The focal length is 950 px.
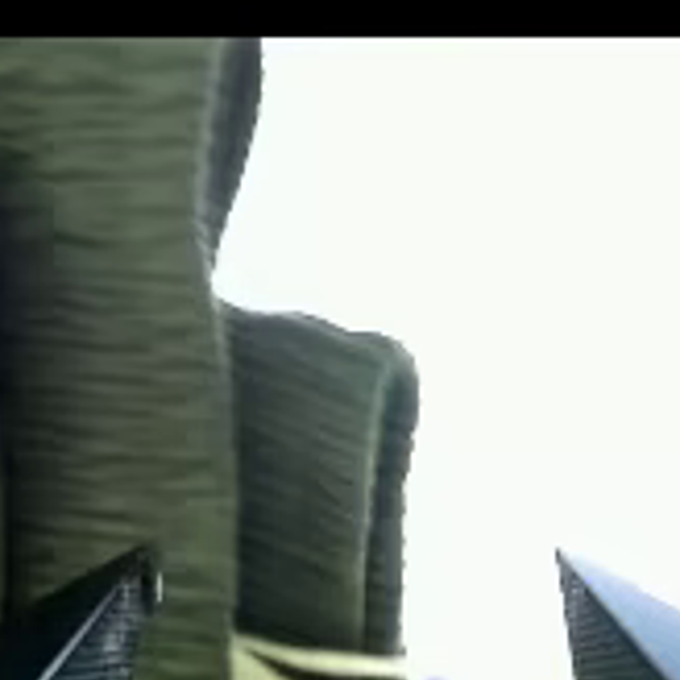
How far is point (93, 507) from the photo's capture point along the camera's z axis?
188 mm

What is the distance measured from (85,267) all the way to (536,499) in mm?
116

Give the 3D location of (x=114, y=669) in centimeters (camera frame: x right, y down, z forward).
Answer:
(-3.5, 5.1, 14.4)

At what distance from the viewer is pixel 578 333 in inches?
8.18

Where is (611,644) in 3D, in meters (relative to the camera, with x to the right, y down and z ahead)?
(0.040, 0.045, 0.138)

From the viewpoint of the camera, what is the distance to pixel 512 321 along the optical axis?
212mm

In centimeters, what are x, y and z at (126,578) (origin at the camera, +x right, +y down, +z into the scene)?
(-3.4, 3.7, 14.6)

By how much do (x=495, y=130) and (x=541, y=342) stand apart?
1.82 inches

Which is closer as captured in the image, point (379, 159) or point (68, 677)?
point (68, 677)

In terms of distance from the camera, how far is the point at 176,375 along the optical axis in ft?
0.58

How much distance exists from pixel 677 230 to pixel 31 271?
12.7 centimetres

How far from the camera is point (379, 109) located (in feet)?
0.69

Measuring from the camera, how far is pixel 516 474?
0.733ft

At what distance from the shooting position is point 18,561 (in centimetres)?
19.8

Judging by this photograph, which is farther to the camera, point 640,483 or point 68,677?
point 640,483

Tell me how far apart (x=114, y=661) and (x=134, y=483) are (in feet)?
0.15

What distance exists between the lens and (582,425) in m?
0.21

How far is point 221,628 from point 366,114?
11.3 centimetres

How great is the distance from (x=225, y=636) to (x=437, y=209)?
101mm

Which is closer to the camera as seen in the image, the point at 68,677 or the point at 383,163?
the point at 68,677

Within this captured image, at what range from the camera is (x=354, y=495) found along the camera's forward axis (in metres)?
0.20
